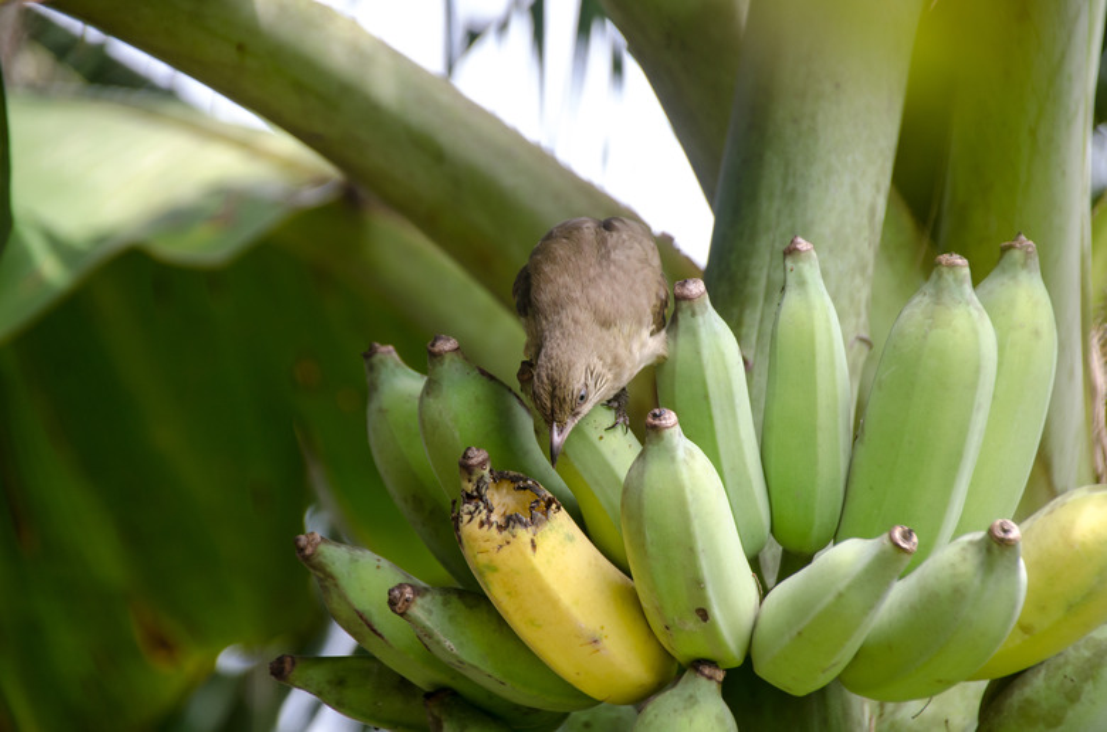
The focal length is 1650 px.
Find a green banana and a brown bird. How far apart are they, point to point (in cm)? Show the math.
Green banana: at (924, 413), depth ≈ 54.1 cm
Brown bird: at (588, 319), depth ≈ 70.3 cm
Gap in the image plane ≈ 11.2 cm
Depth gap = 70.3 - 54.1 = 16.2 cm
Total distance = √(gap in the image plane² + depth gap²) = √(11.2² + 16.2²) = 19.7 cm
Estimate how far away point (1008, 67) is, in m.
0.656
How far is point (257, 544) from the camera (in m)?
0.868
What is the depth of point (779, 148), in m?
0.630
